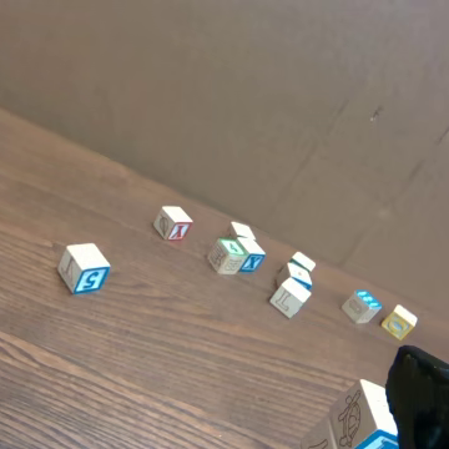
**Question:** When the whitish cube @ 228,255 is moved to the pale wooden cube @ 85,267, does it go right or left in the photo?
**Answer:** left

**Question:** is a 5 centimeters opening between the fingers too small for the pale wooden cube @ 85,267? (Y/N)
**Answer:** N.

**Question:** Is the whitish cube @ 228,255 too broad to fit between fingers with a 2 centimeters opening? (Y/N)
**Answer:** Y.

